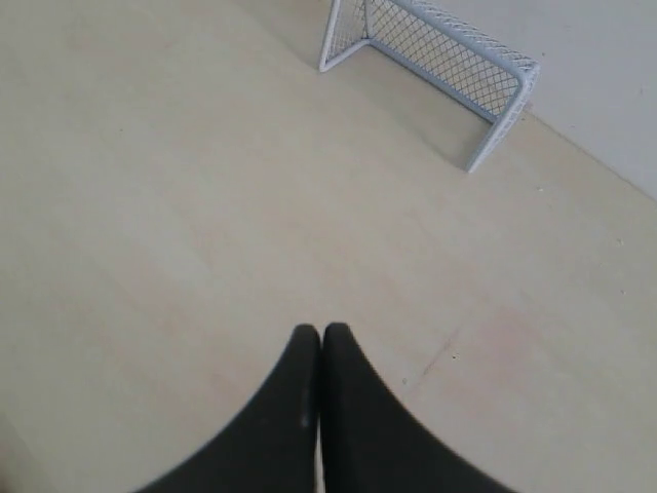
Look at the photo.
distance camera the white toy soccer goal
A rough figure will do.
The white toy soccer goal is at a depth of 58 cm.

